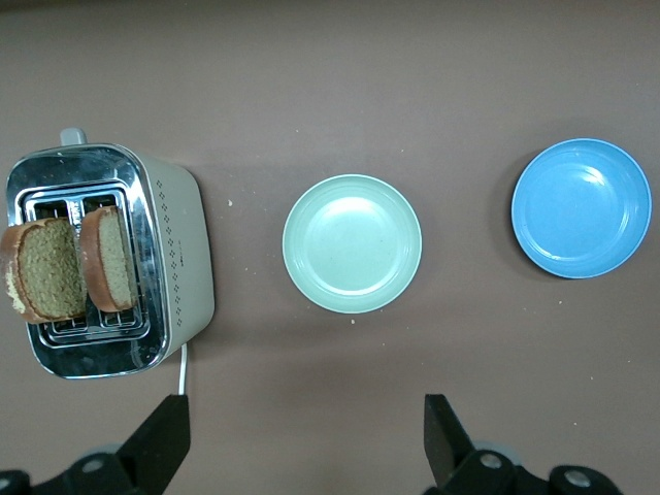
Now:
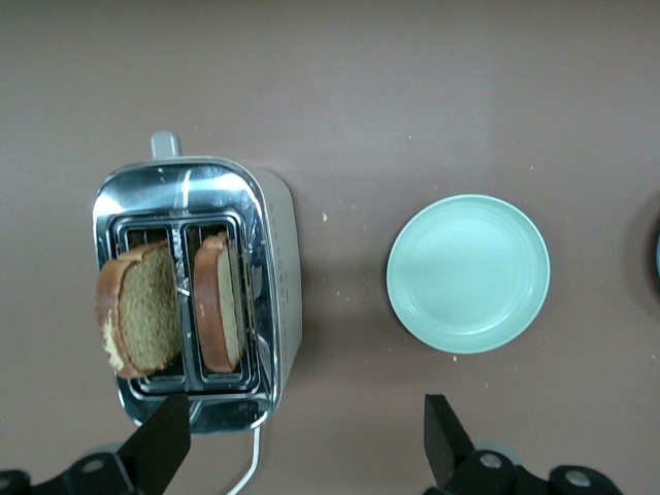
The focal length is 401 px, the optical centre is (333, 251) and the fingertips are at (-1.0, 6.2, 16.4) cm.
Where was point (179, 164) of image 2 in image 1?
[75, 148]
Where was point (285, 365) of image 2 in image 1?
[178, 316]
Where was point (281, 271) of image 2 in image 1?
[170, 236]
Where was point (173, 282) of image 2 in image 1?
[74, 245]
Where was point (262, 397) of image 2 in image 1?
[152, 339]
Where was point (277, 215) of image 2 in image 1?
[172, 193]
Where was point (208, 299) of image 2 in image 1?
[90, 247]
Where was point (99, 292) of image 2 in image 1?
[3, 249]
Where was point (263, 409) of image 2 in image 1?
[155, 351]
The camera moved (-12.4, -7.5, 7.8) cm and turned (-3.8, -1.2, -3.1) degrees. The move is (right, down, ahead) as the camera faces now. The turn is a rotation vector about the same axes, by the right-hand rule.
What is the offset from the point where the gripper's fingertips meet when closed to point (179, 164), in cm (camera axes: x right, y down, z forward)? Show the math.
In image 1: (75, 148)
Lens distortion: small
Without the rotation = (75, 148) rotated by (3.8, 1.2, 3.1) degrees = (88, 107)
Parallax in x = 88 - 179 = -91 px
Pixels from centre = 88 - 333 = -245 px
Depth = (focal length * move right - pixels from centre * move ahead) / parallax = (401 * (-12.4) - (-245) * 7.8) / (-91) = (-4972.4 - (-1911)) / (-91) = -3061.4 / (-91) = 33.6 cm
Right of the camera = (x - centre x) * depth / focal length = (179 - 333) * 33.6 / 401 = -12.9 cm
Down from the camera = (y - centre y) * depth / focal length = (164 - 251) * 33.6 / 401 = -7.3 cm
From the fingertips = (right, down, depth) - fingertips = (-12.9, -7.3, 33.6) - (-1.0, 6.2, 16.4) = (-11.9, -13.5, 17.2) cm
Between the fingers? no
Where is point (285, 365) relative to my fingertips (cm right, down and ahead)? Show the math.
In image 1: (178, 316)
Lens distortion: small
Without the rotation = (178, 316) rotated by (3.8, 1.2, 3.1) degrees = (186, 280)
Parallax in x = 186 - 285 = -99 px
Pixels from centre = 186 - 333 = -147 px
Depth = (focal length * move right - pixels from centre * move ahead) / parallax = (401 * (-12.4) - (-147) * 7.8) / (-99) = (-4972.4 - (-1146.6)) / (-99) = -3825.8 / (-99) = 38.6 cm
Right of the camera = (x - centre x) * depth / focal length = (285 - 333) * 38.6 / 401 = -4.6 cm
Down from the camera = (y - centre y) * depth / focal length = (365 - 251) * 38.6 / 401 = 11.0 cm
From the fingertips = (right, down, depth) - fingertips = (-4.6, 11.0, 38.6) - (-1.0, 6.2, 16.4) = (-3.6, 4.8, 22.2) cm
Between the fingers? no
